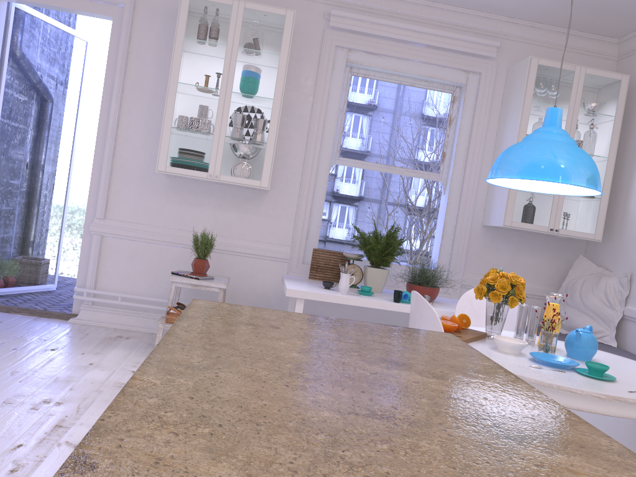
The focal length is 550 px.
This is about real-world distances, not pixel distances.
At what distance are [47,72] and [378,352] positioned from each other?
480 cm

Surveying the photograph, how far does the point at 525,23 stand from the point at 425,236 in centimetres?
257

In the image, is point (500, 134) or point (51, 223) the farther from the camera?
point (51, 223)

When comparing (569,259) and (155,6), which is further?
(569,259)

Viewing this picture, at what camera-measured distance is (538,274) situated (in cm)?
468

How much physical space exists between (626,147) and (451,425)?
4.42 m

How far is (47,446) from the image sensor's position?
2233 mm

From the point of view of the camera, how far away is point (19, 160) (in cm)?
469

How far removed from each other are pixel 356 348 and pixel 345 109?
3748 millimetres

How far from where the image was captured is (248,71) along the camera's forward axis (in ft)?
13.0

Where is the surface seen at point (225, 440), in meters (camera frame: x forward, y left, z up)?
(0.56, 0.09, -0.20)

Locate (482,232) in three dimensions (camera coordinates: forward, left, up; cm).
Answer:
(461, -138, 5)

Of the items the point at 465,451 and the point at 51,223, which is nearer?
the point at 465,451

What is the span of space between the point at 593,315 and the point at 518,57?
2163 mm

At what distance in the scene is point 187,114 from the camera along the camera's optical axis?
3941mm

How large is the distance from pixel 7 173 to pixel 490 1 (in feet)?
13.6

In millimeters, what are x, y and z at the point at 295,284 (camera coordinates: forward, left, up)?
(3736, 150, -310)

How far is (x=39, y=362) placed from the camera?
3.23 meters

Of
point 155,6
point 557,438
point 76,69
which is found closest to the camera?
point 557,438

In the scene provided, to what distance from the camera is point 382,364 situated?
97 centimetres

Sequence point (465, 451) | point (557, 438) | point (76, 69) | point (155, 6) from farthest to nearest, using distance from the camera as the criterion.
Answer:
point (76, 69), point (155, 6), point (557, 438), point (465, 451)

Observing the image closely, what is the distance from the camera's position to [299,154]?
4.43 meters

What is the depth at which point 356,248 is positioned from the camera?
7.91 metres
